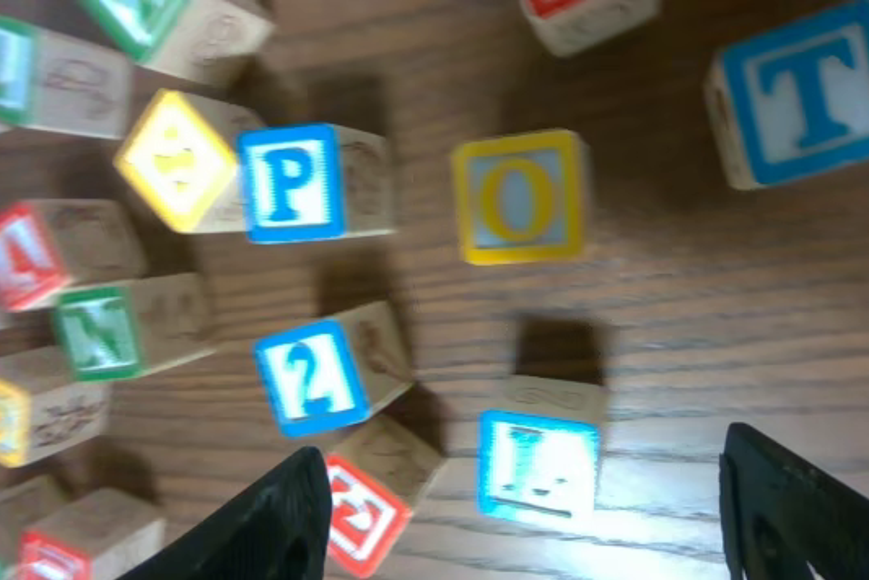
Would the centre of the photo get closer to the wooden cube at (51, 408) if the wooden cube at (51, 408) were nudged slightly leftward? Format: JSON Answer: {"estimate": "no"}
Suppose a robot drags the wooden cube at (51, 408) a little to the left. Relative to the image, is that toward the centre or away from the centre? Format: JSON Answer: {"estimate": "away from the centre"}
